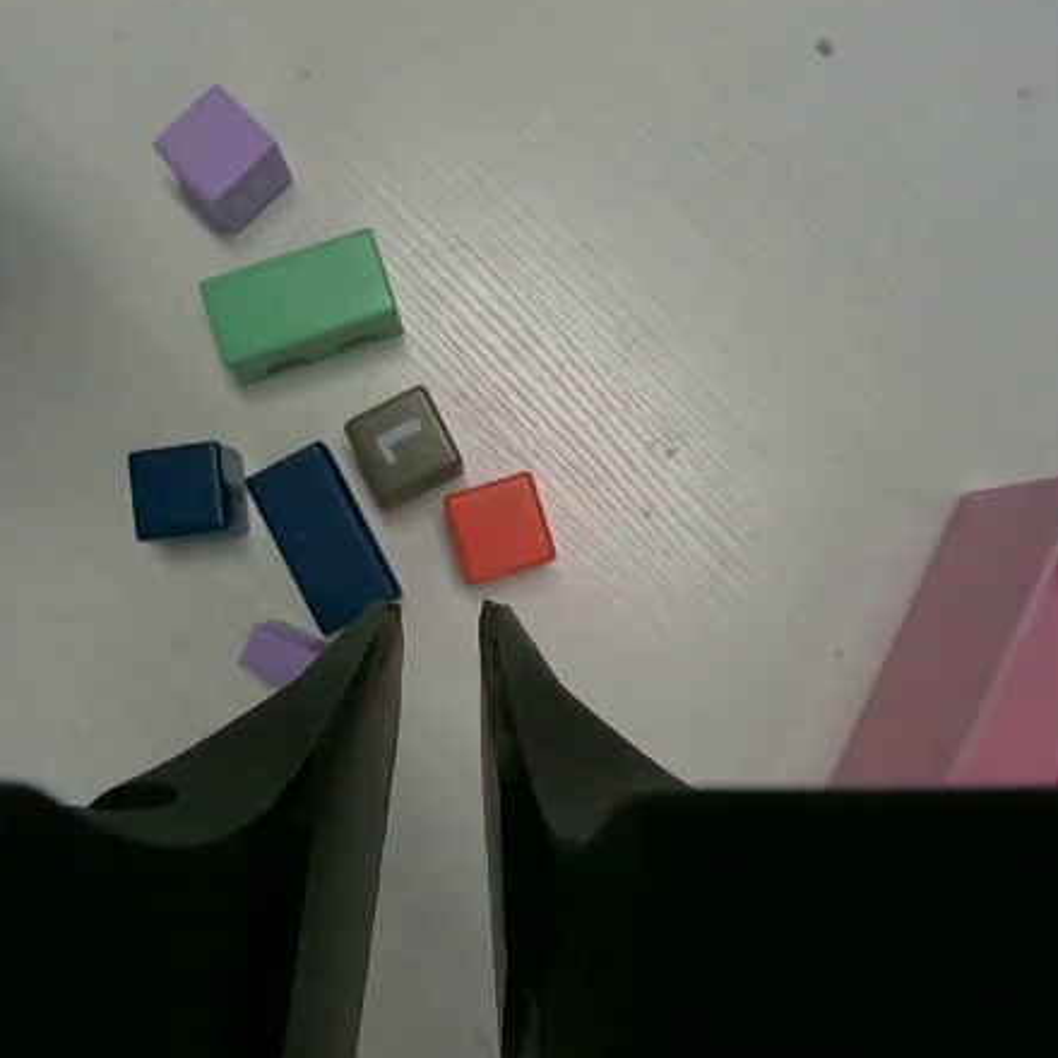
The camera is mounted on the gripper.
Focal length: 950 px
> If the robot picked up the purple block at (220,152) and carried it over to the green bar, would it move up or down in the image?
down
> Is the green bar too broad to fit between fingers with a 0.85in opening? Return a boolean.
True
